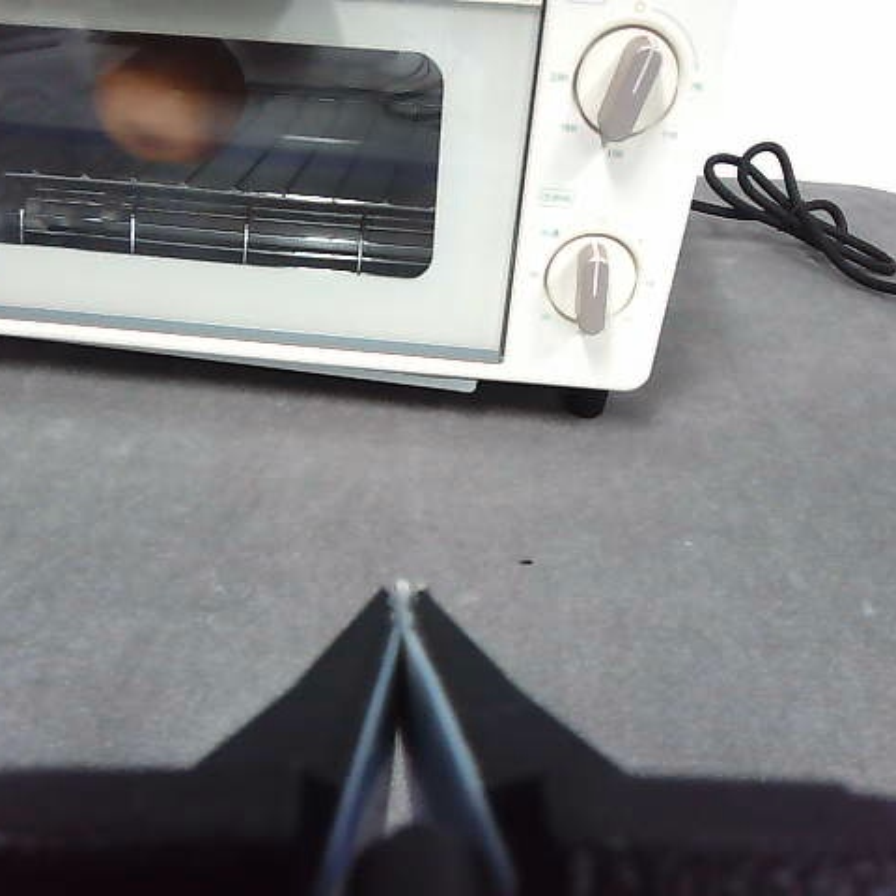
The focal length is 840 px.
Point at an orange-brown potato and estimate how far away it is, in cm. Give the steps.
Pixel: (172, 101)
Opposite edges: (96, 100), (243, 100)
Size in the image = 243 - 96 = 147 px
Physical size ≈ 5.8 cm
Depth = focal length · physical size / size in the image = 840 · 5.8 / 147 = 33.1 cm
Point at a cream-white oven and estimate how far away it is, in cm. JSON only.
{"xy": [417, 191], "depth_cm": 33.3}
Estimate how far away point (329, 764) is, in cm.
7.9
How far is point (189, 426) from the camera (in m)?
0.376
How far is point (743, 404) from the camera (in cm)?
42.0
